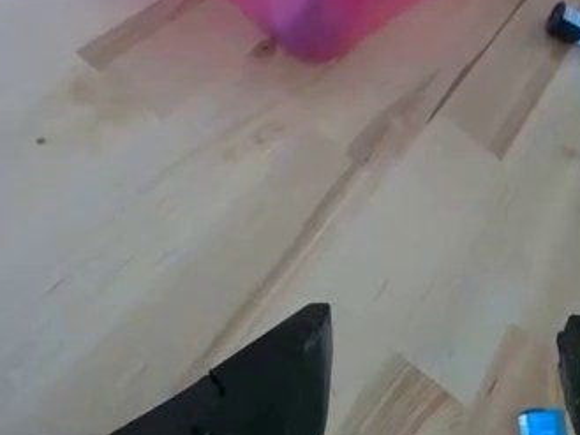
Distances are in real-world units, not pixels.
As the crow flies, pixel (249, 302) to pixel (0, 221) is 8.6cm.
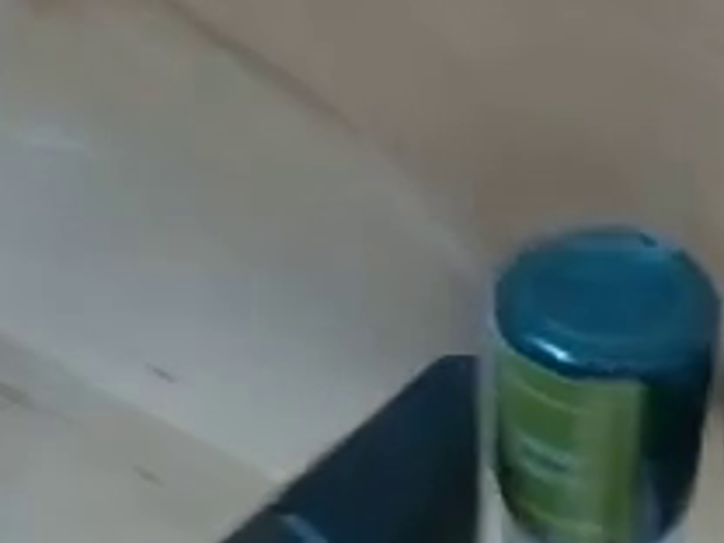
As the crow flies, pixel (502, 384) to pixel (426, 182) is 1.9cm.
